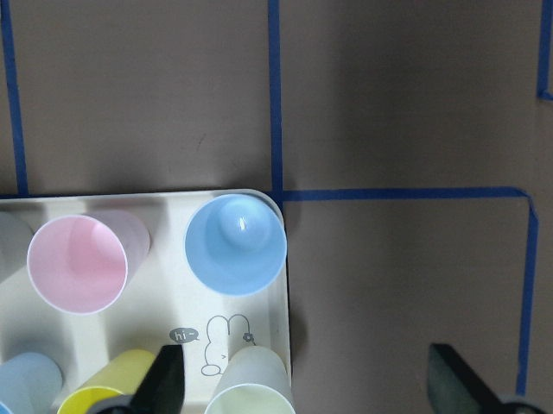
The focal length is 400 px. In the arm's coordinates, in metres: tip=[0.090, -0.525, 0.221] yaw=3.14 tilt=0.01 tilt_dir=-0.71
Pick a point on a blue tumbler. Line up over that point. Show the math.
Blue tumbler: at (234, 245)
Going straight down, the gripper lands at: (295, 243)
Error right in the image ≈ -0.057 m
Error up in the image ≈ 0.001 m
Image right, in the arm's axes = (cos(yaw), sin(yaw)) = (cos(3.14), sin(3.14)) = (-1.000, 0.002)
Image up, in the arm's axes = (-sin(yaw), cos(yaw)) = (-0.002, -1.000)
Move = error right · image right + error up · image up = -0.057 · (-1.000, 0.002) + 0.001 · (-0.002, -1.000) = (0.057, -0.001) m
Goal = tip + move = (0.090, -0.525) + (0.057, -0.001) = (0.147, -0.526) m
Length of the move = √(0.057² + (-0.001)²) = 0.057 m
Lined up already (within 0.02 m)? 0.057 ≥ 0.02, so no
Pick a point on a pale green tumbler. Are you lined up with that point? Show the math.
Pale green tumbler: at (250, 379)
Going straight down, the gripper lands at: (295, 243)
Error right in the image ≈ -0.040 m
Error up in the image ≈ -0.096 m
Image right, in the arm's axes = (cos(yaw), sin(yaw)) = (cos(3.14), sin(3.14)) = (-1.000, 0.002)
Image up, in the arm's axes = (-sin(yaw), cos(yaw)) = (-0.002, -1.000)
Move = error right · image right + error up · image up = -0.040 · (-1.000, 0.002) + (-0.096) · (-0.002, -1.000) = (0.040, 0.096) m
Goal = tip + move = (0.090, -0.525) + (0.040, 0.096) = (0.130, -0.429) m
Length of the move = √(0.040² + 0.096²) = 0.104 m
Lined up (within 0.02 m)? 0.104 ≥ 0.02, so no
